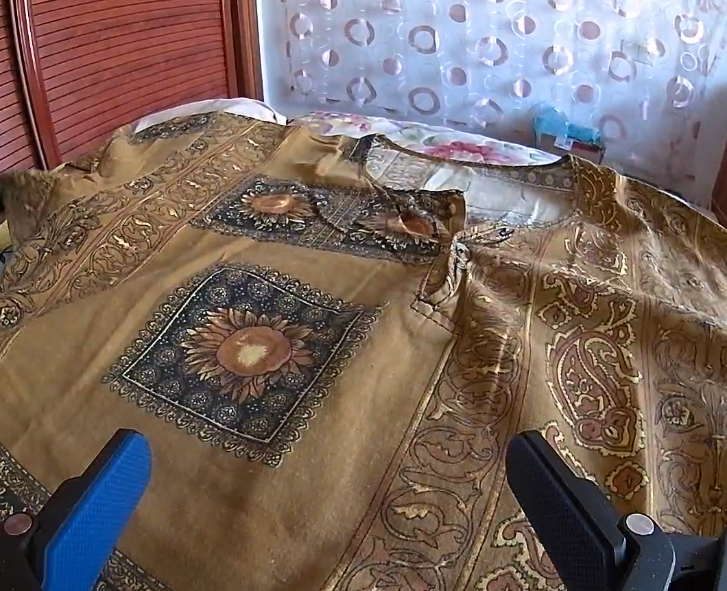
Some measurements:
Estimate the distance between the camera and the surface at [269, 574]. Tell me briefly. 0.119 metres.
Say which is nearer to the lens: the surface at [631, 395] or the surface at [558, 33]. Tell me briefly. The surface at [631, 395] is in front.
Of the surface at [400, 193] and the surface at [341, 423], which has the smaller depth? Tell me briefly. It looks like the surface at [341, 423] is nearer.
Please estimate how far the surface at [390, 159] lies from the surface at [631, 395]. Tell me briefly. Approximately 0.298 metres.
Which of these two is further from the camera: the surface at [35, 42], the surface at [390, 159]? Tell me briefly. I think the surface at [35, 42].
